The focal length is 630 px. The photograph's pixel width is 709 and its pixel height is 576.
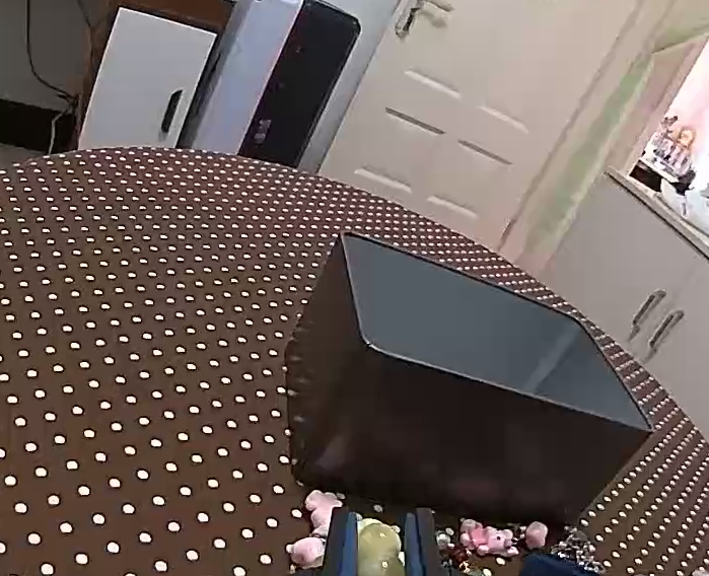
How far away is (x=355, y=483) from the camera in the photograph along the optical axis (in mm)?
234

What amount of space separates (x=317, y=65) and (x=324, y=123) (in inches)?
21.95

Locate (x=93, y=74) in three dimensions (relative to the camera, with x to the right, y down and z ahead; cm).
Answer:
(-66.3, -56.2, 143.5)

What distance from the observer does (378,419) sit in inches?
8.62

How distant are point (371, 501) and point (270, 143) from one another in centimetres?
166.9

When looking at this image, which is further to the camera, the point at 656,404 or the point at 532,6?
the point at 532,6

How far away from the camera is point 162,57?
56.98 inches

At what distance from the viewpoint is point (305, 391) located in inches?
9.84

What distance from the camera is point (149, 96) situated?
1.496 meters

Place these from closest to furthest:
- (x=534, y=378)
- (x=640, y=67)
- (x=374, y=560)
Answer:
(x=374, y=560), (x=534, y=378), (x=640, y=67)

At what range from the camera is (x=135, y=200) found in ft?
1.219

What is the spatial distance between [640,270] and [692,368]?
0.261 meters

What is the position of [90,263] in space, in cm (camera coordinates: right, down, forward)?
(-13.3, -1.5, 29.5)

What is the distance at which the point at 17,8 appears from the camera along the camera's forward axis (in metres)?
1.763

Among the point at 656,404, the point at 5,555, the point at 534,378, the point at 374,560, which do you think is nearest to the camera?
the point at 374,560

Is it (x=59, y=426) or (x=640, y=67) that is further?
(x=640, y=67)

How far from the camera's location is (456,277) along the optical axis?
299 millimetres

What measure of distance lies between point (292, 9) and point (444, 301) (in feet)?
4.965

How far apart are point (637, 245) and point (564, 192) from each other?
131.3 cm

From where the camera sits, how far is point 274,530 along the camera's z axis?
0.204 m

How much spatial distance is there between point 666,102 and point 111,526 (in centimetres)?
287.8

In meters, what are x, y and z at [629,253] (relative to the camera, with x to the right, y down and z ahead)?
(0.597, -0.089, 1.272)

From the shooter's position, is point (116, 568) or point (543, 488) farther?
point (543, 488)
